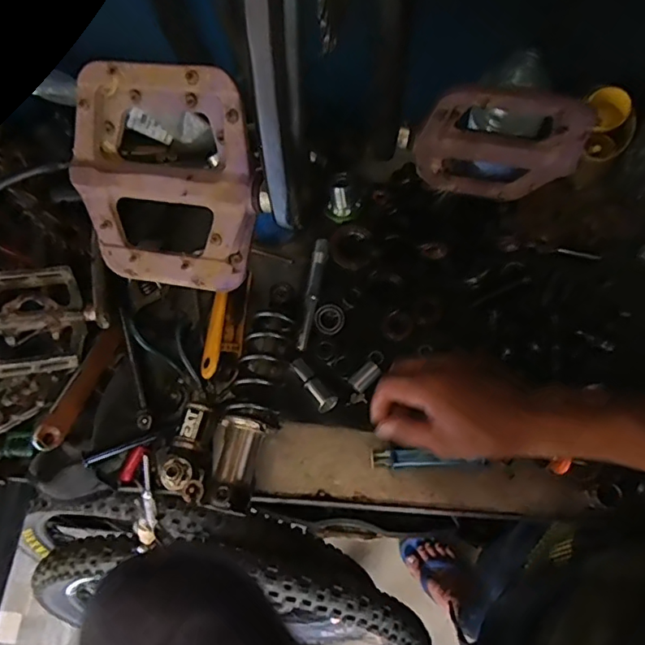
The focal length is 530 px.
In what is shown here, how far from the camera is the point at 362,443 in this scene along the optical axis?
53.1 cm

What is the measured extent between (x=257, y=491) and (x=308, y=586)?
0.271 meters

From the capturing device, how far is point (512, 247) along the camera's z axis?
1.829 ft

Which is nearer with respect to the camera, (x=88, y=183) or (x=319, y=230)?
(x=88, y=183)

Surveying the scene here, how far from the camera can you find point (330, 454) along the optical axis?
0.533m

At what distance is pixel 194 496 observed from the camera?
46.1cm

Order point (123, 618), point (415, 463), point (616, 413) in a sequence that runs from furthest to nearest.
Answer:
point (415, 463) → point (616, 413) → point (123, 618)

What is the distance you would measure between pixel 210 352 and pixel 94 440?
139 mm

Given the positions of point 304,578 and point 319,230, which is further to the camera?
point 304,578

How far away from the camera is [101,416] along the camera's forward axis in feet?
1.731

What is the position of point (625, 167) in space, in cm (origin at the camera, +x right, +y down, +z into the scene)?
(31.9, -16.3, 55.5)

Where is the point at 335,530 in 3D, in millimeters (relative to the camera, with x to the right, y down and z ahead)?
(20, 316, 800)

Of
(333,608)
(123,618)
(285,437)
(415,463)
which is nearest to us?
(123,618)

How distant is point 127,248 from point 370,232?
1.179ft

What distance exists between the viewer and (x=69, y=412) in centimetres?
52.4

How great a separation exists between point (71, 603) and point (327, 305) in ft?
2.592

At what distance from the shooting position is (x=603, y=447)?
1.248 feet

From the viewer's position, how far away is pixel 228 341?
56.0 centimetres

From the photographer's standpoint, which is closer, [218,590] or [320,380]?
[218,590]

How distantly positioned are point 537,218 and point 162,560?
49.9 centimetres

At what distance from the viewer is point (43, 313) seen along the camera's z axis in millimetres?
511

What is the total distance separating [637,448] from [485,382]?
4.39 inches

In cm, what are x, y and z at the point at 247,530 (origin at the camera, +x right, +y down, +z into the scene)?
(-10.7, 29.4, 74.9)
